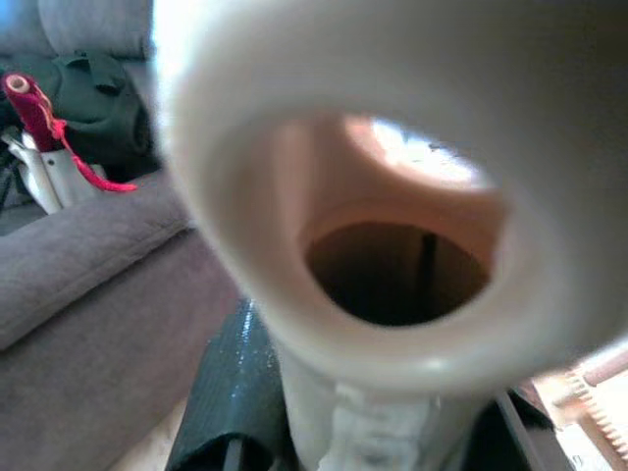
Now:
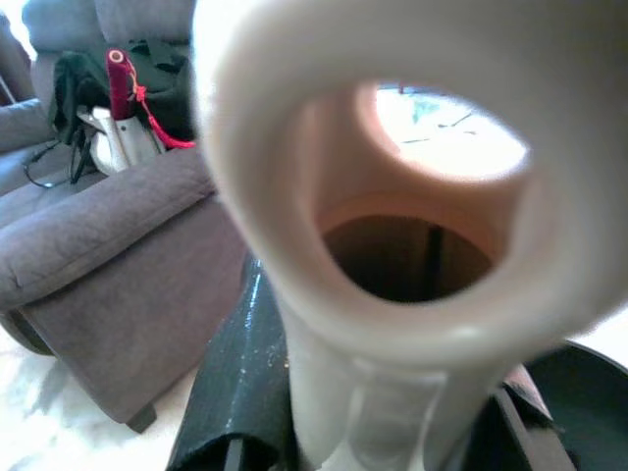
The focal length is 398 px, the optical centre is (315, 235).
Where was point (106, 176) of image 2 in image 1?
[42, 213]
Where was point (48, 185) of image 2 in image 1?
out of view
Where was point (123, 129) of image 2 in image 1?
[50, 162]
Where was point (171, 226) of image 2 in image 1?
[98, 293]
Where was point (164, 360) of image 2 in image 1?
[92, 448]
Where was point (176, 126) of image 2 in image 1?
[116, 162]
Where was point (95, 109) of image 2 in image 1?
[23, 134]
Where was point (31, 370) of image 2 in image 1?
out of view
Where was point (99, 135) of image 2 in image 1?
[25, 167]
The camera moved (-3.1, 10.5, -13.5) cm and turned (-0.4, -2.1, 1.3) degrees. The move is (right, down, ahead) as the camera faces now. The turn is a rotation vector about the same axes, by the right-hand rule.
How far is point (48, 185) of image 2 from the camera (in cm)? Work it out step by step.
In image 1: out of view, so can't triangulate
Depth ≈ 93.1 cm
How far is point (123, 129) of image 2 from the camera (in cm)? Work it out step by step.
In image 1: (50, 162)
Lens distortion: small
Without the rotation = (50, 162) rotated by (0.4, 2.1, -1.3) degrees = (69, 167)
Disparity in x = 69 - 123 = -54 px
Pixels from centre = 69 - 315 = -246 px
Depth = (focal length · move right - pixels from centre · move ahead) / disparity = (398 · (-3.1) - (-246) · (-13.5)) / (-54) = (-1233.8 - 3321) / (-54) = -4554.8 / (-54) = 84.3 cm
